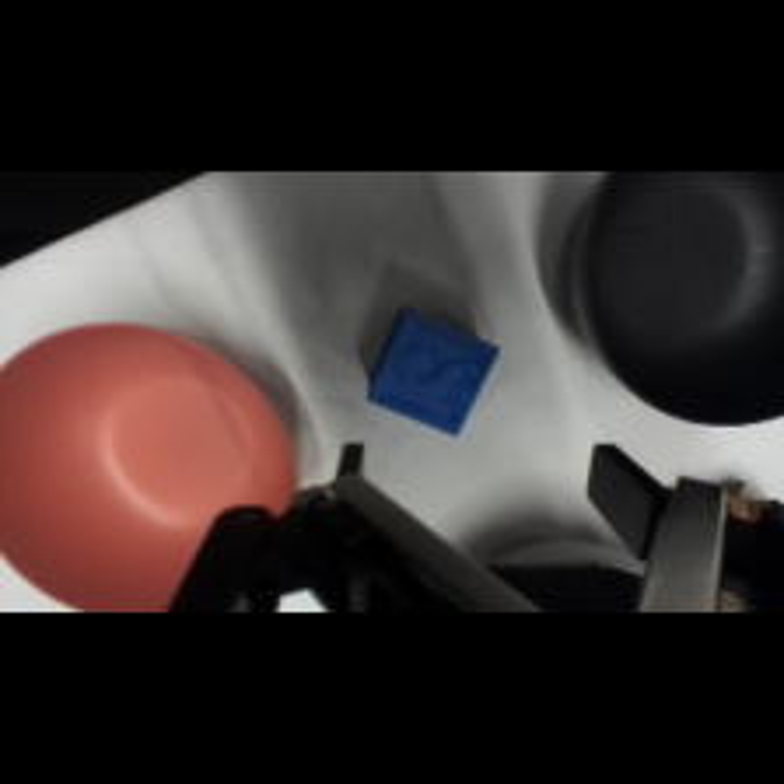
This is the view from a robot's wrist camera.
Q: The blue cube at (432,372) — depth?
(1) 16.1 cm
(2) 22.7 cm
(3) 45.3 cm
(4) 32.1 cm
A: 2
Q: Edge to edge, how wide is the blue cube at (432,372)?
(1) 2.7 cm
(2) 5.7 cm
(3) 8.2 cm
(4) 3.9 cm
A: 2
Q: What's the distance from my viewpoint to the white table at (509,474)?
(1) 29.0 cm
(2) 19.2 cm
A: 1
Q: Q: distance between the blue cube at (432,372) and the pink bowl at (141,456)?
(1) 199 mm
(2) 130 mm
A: 1
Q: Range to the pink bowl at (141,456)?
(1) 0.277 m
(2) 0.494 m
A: 1
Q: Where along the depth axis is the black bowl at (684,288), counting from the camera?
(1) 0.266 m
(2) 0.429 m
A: 1
